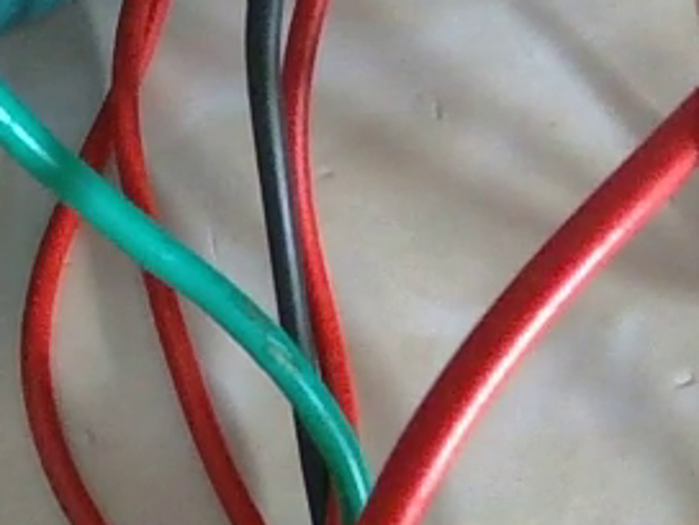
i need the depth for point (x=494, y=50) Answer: approx. 131mm
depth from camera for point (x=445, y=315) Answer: approx. 119mm
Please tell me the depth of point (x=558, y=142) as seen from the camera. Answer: approx. 127mm
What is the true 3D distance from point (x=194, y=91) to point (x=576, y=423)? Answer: approx. 61mm
